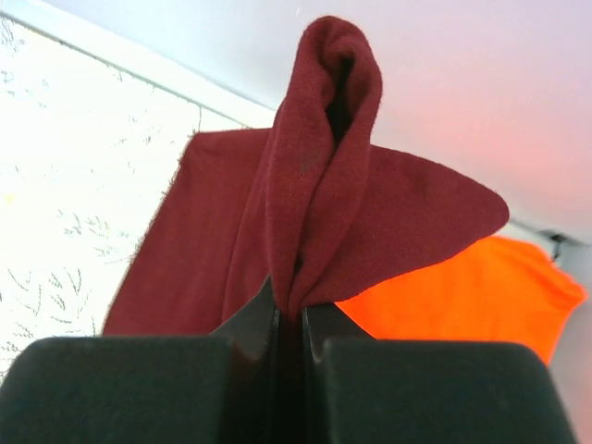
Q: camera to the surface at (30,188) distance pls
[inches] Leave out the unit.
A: 11.5
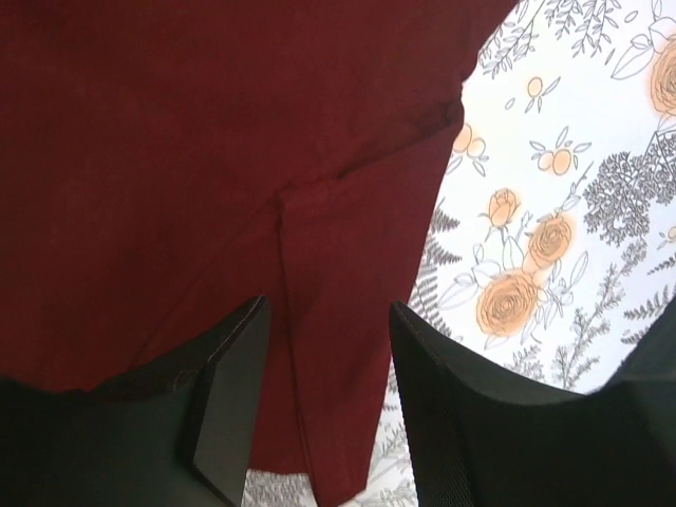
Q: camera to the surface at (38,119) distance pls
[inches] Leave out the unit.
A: 5.6
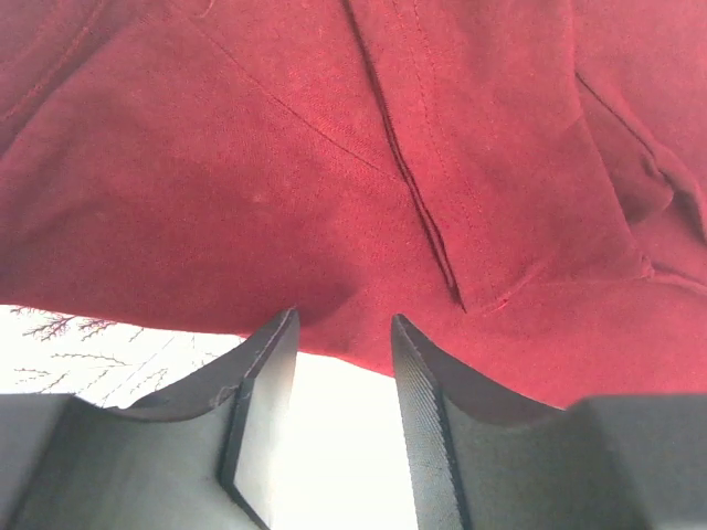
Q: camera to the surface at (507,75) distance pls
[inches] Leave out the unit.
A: 6.4
